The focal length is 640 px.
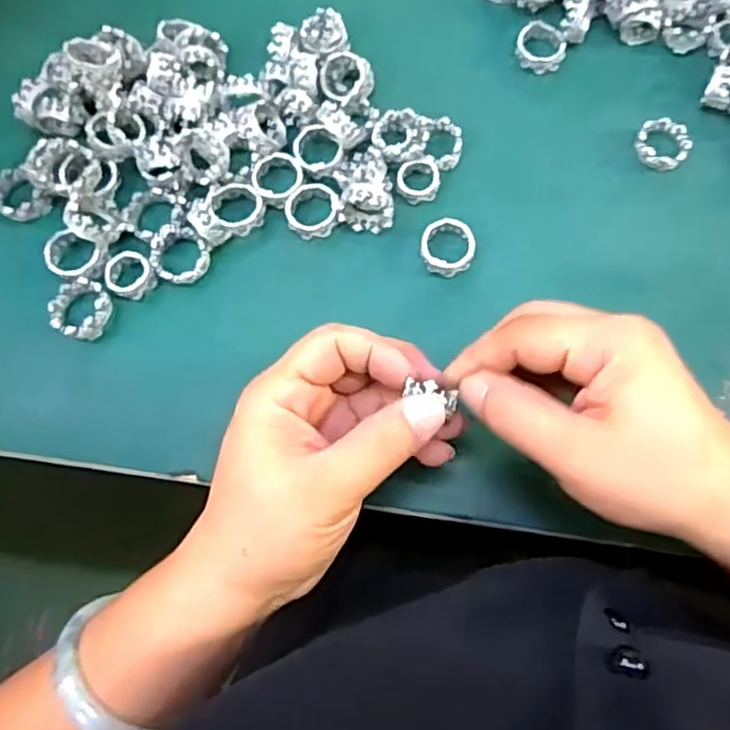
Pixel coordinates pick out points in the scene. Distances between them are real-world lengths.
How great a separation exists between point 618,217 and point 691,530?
7.03 inches

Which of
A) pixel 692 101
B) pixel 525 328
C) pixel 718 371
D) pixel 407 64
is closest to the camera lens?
pixel 525 328

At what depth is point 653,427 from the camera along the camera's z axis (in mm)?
199

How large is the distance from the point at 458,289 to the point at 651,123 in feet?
0.463

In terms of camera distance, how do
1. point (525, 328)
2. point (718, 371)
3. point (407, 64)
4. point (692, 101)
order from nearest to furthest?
point (525, 328)
point (718, 371)
point (692, 101)
point (407, 64)

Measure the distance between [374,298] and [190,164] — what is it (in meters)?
0.120

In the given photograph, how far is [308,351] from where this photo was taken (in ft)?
0.839

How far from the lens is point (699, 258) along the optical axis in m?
0.310

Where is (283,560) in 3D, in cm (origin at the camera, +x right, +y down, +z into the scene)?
(-2.7, 6.7, 23.9)

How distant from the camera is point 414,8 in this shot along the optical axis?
1.239 feet

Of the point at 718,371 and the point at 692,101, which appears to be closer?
the point at 718,371

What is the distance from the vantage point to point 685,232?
0.313 metres

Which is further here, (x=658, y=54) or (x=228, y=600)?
(x=658, y=54)

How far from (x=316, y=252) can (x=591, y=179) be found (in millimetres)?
154

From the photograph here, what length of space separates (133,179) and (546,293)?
23.1 centimetres

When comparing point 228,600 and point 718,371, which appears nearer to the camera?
point 228,600

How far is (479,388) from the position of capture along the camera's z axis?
9.59 inches

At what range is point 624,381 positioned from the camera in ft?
0.679

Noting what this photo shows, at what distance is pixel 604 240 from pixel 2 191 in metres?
0.320

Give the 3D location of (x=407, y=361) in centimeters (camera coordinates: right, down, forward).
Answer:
(1.8, -0.2, 26.0)

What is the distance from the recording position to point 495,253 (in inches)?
12.73

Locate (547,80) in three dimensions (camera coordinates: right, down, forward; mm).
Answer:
(106, -165, 344)

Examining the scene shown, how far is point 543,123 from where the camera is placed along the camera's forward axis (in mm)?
338
